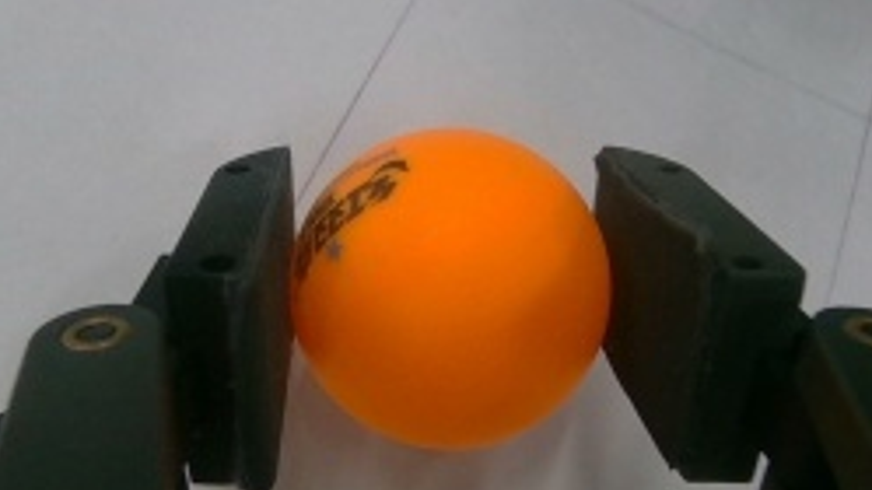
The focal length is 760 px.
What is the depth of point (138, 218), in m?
0.122
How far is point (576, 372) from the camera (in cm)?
8.6
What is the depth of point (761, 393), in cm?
7.8
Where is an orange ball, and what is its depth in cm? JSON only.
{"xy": [450, 267], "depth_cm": 7.4}
